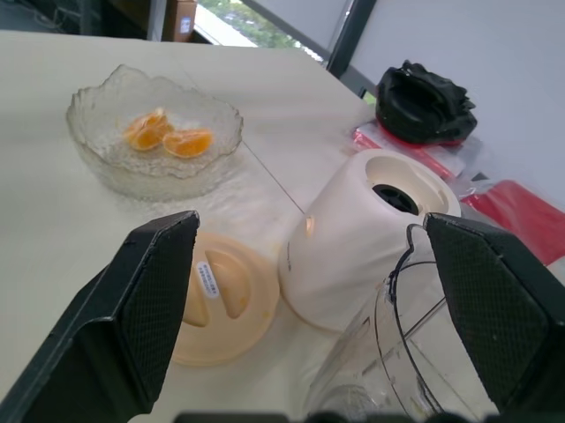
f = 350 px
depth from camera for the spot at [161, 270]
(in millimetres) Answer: ~73 mm.
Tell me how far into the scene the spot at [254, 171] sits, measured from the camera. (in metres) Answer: ~0.473 m.
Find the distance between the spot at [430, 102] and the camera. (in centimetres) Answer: ~56.5 cm.
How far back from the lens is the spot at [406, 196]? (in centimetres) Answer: ~31.1 cm.
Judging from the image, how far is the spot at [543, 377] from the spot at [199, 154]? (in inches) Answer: ~16.3 in.
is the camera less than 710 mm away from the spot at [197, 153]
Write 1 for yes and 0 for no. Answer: 1
